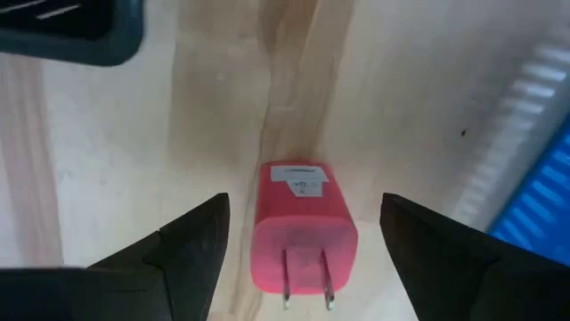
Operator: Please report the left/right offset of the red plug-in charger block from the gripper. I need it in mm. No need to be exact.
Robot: left: 4 millimeters
